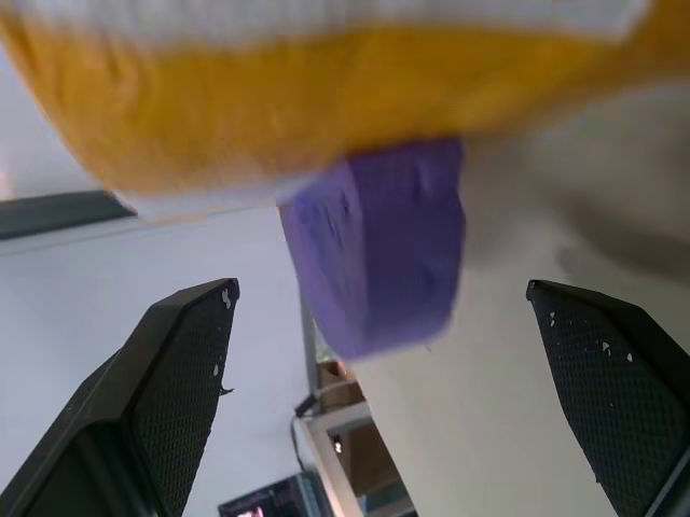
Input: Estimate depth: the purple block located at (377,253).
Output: About 9.0cm.
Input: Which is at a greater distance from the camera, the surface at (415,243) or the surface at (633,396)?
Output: The surface at (415,243).
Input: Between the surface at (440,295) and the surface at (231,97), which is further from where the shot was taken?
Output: The surface at (440,295).
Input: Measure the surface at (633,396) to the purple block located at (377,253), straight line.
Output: About 5.1cm.
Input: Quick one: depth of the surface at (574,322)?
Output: About 8.4cm.
